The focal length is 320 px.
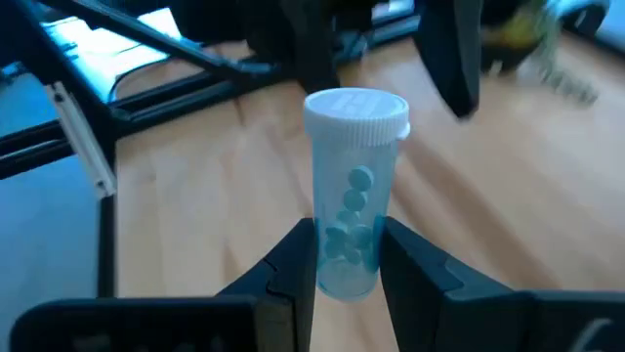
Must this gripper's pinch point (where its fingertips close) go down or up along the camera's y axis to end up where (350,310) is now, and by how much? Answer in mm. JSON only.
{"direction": "down", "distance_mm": 107}

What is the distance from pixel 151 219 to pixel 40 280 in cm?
13.1

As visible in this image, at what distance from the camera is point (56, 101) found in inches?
15.57

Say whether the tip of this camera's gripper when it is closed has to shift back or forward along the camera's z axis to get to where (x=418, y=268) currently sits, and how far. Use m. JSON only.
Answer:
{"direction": "back", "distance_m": 0.038}

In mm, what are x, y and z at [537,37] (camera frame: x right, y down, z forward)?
(300, -190, 430)

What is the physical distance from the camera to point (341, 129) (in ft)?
0.26

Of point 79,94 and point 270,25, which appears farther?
point 79,94

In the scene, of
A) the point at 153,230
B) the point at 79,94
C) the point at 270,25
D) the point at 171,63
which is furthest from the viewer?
the point at 171,63

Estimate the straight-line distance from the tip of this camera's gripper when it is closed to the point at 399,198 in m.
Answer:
0.27

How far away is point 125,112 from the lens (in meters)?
0.48

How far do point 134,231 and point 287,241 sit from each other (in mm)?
366

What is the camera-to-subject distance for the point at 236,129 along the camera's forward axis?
1.520ft

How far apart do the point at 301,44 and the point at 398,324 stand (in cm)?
13.2

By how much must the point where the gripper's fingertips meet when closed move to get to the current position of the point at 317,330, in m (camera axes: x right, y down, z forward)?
(-0.011, 0.123, 0.179)

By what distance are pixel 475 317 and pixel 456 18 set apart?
146 mm

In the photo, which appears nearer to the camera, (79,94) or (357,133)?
(357,133)

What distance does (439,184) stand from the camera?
1.205 ft

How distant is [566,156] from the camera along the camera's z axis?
0.37 m

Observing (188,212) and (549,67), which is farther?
(549,67)

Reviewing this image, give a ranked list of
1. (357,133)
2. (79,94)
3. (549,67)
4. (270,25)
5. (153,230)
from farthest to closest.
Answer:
1. (549,67)
2. (79,94)
3. (153,230)
4. (270,25)
5. (357,133)

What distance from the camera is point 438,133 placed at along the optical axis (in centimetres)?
41.4

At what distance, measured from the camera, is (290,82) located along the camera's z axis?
1.694 ft

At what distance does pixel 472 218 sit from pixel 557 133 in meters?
0.17

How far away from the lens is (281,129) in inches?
17.79

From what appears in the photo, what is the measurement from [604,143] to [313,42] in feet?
1.33

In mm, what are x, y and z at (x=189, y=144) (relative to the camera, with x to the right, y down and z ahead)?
(-186, -47, 457)

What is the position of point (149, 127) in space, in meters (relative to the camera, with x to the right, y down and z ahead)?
(-0.263, -0.076, 0.490)
